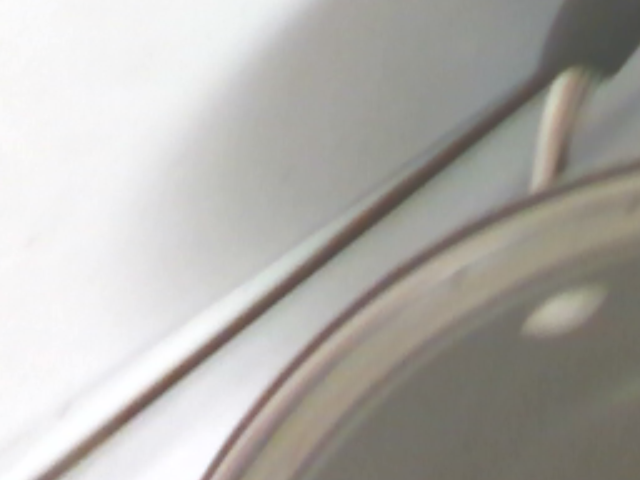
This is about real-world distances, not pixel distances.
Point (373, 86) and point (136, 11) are 0.06 m apart.
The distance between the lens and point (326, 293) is 0.29 m.
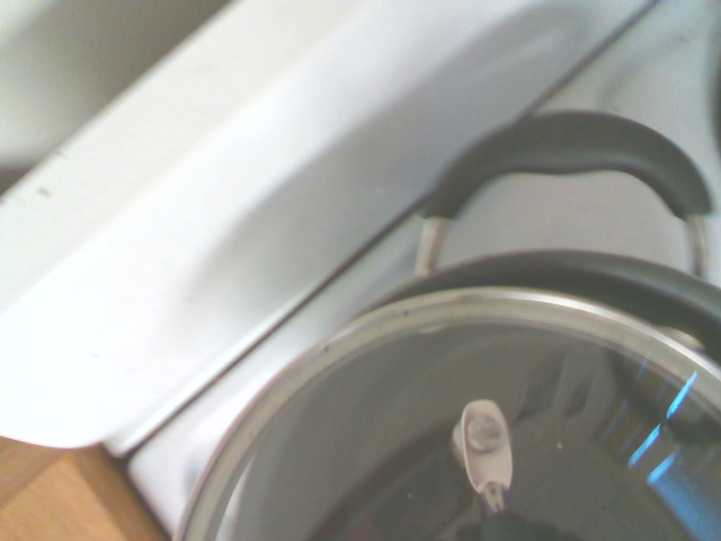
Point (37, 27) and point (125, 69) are 0.05 m apart.
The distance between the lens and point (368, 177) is 0.25 m.
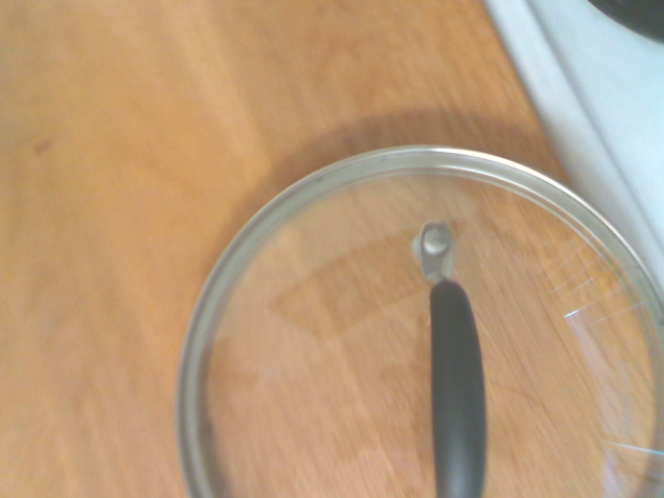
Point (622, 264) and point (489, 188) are 0.05 m apart.
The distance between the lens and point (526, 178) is 0.23 m.
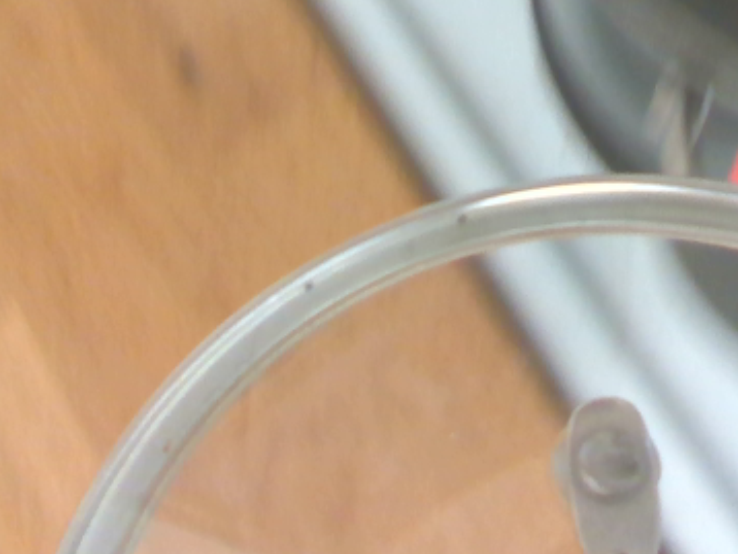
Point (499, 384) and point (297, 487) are 0.06 m apart.
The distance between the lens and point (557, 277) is 0.31 m.
